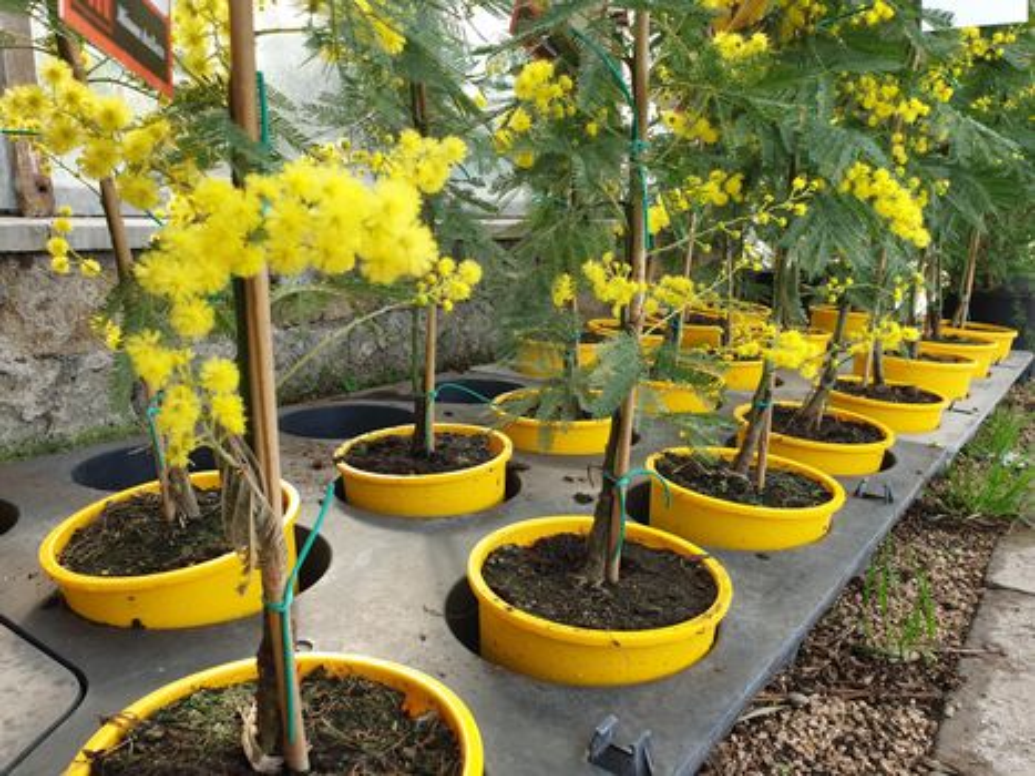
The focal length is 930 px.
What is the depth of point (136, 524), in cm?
76.7
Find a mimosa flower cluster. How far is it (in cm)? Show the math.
Location: (287, 247)
Edge pixels: (131, 362), (451, 145)
Size in pixels = √((451 - 131)² + (362 - 145)²) = 387 px
Actual size ≈ 16.4 cm
Distance from the camera = focal length · actual size / size in pixels = 930 · 16.4 / 387 = 39.4 cm
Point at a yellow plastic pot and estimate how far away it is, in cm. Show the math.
Location: (588, 644)
Edge pixels: (479, 608), (714, 635)
Size in pixels = √((714 - 479)² + (635 - 608)²) = 237 px
Actual size ≈ 17.1 cm
Distance from the camera = focal length · actual size / size in pixels = 930 · 17.1 / 237 = 67.1 cm
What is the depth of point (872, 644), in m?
0.88
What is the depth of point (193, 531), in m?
0.77
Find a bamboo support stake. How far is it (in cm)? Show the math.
Location: (639, 278)
Edge pixels: (617, 579), (643, 12)
Size in pixels = √((643 - 617)² + (579 - 12)²) = 568 px
Actual size ≈ 41.7 cm
Distance from the camera = focal length · actual size / size in pixels = 930 · 41.7 / 568 = 68.3 cm
